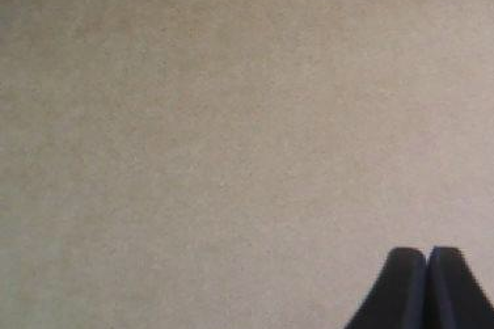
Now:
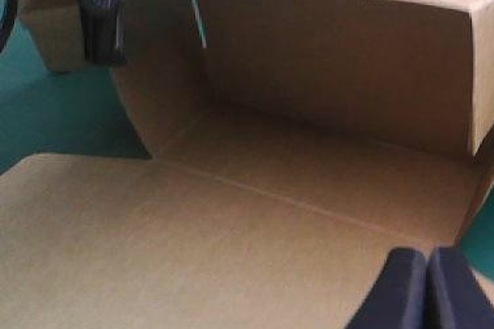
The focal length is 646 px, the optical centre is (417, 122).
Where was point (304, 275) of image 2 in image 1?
out of view
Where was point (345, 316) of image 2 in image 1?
out of view
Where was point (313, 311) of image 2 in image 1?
out of view
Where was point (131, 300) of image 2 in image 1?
out of view
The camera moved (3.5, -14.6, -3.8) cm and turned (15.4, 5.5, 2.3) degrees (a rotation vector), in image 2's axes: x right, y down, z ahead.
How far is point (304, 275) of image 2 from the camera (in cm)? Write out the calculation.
Same point in image 1: out of view, so can't triangulate
Estimated depth ~ 46.9 cm
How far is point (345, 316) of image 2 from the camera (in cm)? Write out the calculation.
Same point in image 1: out of view, so can't triangulate
Estimated depth ~ 44.5 cm
